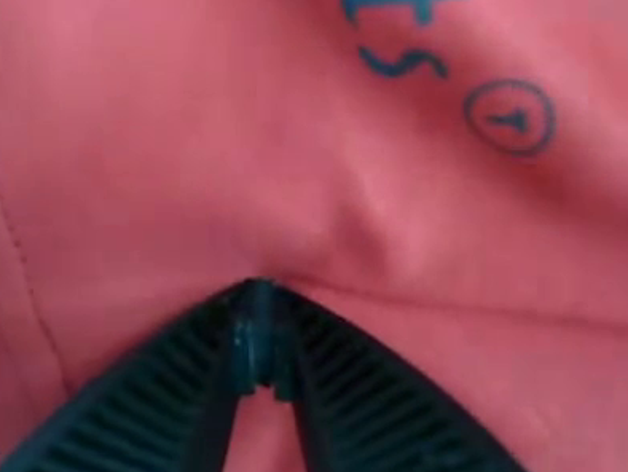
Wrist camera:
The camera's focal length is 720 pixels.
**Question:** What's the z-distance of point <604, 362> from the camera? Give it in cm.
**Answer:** 13.5 centimeters

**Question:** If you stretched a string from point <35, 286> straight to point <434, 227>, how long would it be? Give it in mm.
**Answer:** 69 millimeters

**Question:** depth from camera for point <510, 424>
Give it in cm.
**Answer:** 13.8 centimeters

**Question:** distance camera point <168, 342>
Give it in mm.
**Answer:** 110 millimeters

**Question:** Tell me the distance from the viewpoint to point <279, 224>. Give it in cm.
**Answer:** 12.0 centimeters

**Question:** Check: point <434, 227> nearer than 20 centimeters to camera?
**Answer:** yes

